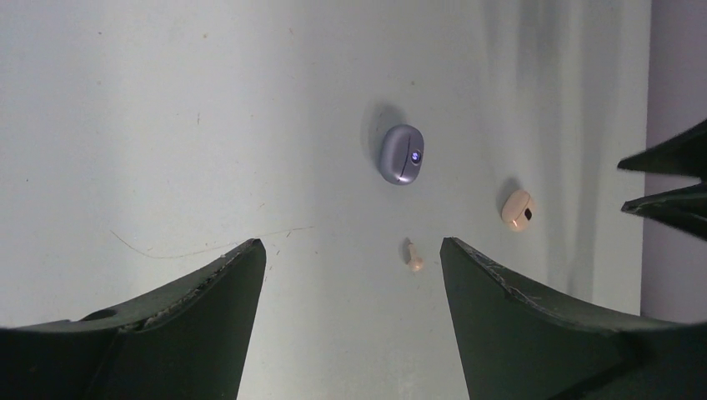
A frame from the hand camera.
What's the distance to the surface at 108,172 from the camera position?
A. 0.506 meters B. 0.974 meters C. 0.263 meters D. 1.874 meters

C

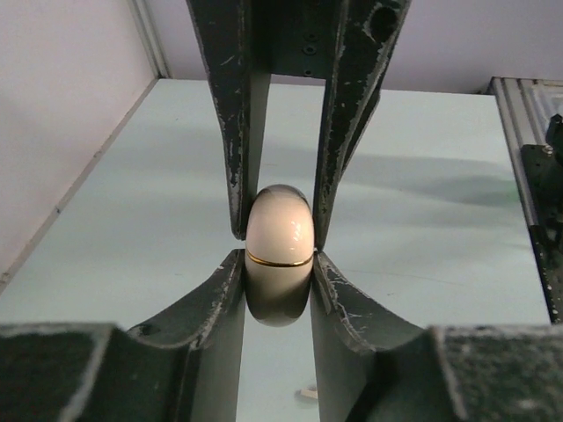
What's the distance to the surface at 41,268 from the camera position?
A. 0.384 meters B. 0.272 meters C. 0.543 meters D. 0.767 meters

C

